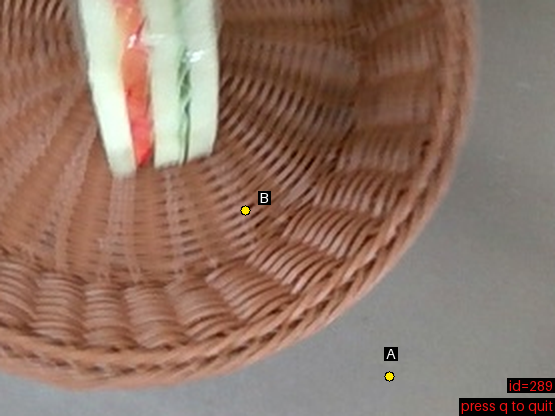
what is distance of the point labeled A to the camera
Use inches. Around 14.7 in
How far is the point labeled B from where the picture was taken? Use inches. Around 14.0 in
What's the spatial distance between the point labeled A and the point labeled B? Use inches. Around 4.0 in
